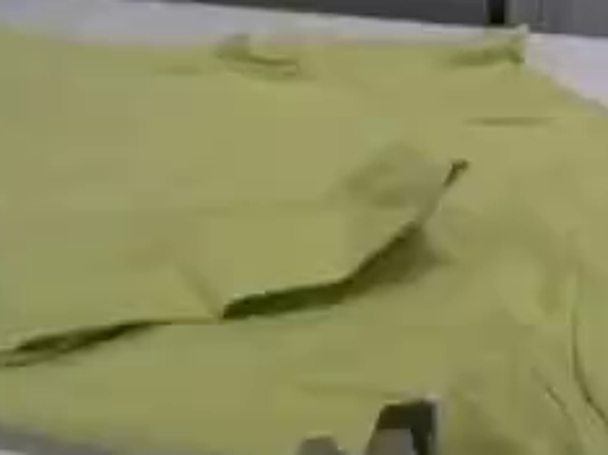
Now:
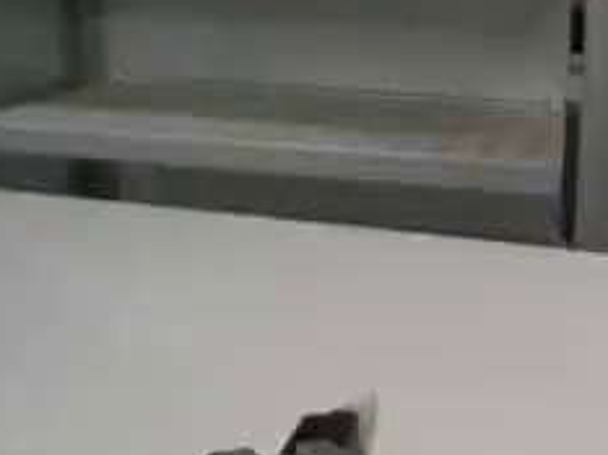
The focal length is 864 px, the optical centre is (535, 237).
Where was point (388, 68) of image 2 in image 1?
out of view
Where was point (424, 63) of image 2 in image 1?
out of view
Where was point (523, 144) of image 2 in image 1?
out of view
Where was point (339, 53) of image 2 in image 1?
out of view
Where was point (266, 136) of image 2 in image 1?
out of view
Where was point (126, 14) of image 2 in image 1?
out of view
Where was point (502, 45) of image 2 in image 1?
out of view
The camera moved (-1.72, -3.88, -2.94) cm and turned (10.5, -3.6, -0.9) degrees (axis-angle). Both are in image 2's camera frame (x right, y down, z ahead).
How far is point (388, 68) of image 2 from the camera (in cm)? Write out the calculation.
Same point in image 1: out of view, so can't triangulate
Estimated depth ≈ 144.9 cm
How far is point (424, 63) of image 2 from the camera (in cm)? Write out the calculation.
Same point in image 1: out of view, so can't triangulate
Estimated depth ≈ 143.5 cm
